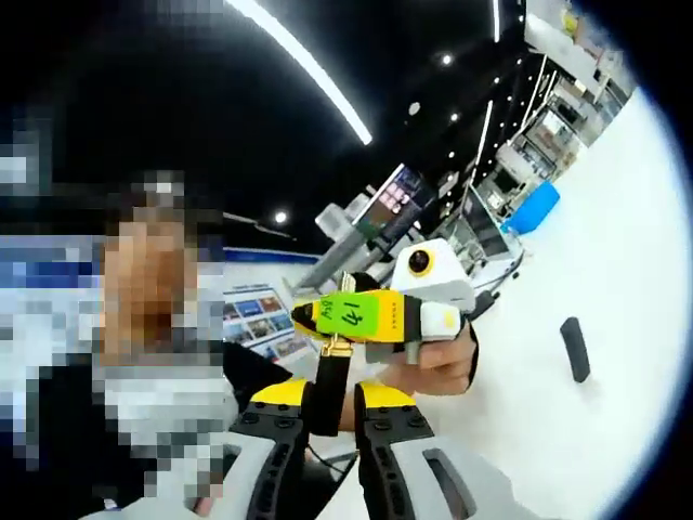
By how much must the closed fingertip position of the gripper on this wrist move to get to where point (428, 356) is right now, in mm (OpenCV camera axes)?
(51, 2, 14)

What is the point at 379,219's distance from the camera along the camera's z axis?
1.658 metres

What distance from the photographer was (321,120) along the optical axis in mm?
2235

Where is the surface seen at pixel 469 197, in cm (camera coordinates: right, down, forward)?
(41.7, -23.8, 60.5)

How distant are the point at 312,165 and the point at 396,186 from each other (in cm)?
166.2

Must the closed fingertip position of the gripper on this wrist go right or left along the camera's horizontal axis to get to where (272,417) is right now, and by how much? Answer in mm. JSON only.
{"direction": "left", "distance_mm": 36}

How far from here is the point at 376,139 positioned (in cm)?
290.3

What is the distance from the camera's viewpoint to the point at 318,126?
2.287 meters

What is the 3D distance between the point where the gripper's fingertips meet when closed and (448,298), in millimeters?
109

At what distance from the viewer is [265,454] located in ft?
0.163

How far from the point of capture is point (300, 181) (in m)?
2.902

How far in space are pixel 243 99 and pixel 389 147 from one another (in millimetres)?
2413

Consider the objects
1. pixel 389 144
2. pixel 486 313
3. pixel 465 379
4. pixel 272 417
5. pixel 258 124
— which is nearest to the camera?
pixel 272 417

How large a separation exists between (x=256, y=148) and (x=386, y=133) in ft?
6.334

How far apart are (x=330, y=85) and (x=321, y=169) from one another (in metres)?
1.412

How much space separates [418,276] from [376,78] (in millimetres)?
2945

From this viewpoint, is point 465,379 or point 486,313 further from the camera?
point 486,313

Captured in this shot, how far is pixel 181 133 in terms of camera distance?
1.454 metres

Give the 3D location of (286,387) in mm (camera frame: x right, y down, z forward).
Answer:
(-24, 54, 97)

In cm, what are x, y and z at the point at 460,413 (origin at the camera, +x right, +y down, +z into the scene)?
(13.9, 15.8, 19.4)

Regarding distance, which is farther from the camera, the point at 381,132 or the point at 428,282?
the point at 381,132

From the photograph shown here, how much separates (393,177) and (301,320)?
1639 millimetres

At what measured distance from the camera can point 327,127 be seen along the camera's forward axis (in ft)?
7.741

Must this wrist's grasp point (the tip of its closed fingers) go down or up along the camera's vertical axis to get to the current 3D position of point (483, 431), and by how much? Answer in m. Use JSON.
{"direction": "down", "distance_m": 0.088}

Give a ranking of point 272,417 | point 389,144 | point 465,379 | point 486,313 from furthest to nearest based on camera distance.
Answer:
point 389,144
point 486,313
point 465,379
point 272,417

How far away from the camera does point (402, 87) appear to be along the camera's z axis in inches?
87.09

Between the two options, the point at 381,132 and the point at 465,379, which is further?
the point at 381,132
